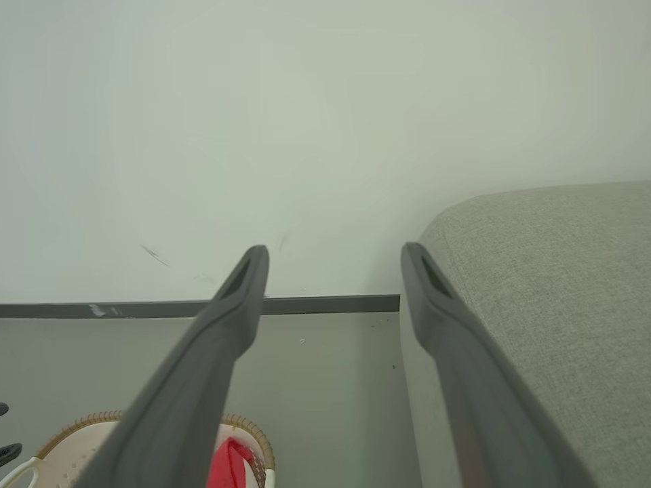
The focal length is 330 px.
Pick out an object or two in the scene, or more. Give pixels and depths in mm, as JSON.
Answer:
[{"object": "seat", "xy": [614, 298], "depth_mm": 223}]

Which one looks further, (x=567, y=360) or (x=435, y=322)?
(x=567, y=360)

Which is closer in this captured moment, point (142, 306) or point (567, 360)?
point (567, 360)

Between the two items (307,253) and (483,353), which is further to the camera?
(307,253)

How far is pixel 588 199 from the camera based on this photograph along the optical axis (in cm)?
32.7

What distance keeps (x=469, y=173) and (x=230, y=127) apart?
0.357 m

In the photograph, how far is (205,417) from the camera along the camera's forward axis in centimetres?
6.7

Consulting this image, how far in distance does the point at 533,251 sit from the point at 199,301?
63.2 centimetres

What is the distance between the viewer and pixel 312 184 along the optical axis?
20.67 inches

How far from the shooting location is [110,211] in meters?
0.579

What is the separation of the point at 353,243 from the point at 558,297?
377 mm

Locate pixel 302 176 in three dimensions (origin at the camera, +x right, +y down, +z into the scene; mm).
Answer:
(-35, -105, 517)

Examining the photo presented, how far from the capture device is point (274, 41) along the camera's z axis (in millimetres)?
404

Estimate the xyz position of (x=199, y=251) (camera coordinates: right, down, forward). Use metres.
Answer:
(-0.239, 0.014, 0.627)

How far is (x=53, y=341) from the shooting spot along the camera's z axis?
2.327 ft

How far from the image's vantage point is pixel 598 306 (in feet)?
0.728

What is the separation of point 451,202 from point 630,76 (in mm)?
263

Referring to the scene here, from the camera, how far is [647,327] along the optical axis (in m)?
0.201
